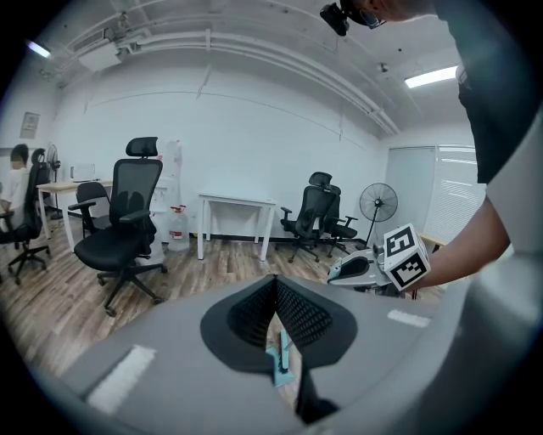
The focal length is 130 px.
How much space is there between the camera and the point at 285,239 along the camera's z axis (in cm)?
212.2

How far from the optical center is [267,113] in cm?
153.8

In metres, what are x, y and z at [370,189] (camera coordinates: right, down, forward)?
(2.007, -0.544, 2.229)

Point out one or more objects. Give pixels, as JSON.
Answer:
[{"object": "teal broom", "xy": [282, 358]}]

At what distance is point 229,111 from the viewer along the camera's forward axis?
139.9 centimetres

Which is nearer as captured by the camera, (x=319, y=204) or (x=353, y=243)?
(x=319, y=204)

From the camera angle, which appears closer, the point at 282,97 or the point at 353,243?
the point at 282,97

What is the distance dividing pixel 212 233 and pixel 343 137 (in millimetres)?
2755

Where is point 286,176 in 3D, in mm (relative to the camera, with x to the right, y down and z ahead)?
(208, -584, 1850)

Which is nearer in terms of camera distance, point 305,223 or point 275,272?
point 275,272

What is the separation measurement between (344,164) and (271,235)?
1842 millimetres

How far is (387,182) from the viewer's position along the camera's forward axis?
2.170 m

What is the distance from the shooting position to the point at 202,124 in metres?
1.348

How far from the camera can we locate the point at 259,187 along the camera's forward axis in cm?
178.4

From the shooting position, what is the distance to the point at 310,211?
1513 millimetres

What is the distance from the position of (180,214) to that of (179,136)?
103.2cm

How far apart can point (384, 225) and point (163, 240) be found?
3.893 meters

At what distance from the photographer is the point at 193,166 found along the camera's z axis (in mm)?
1466
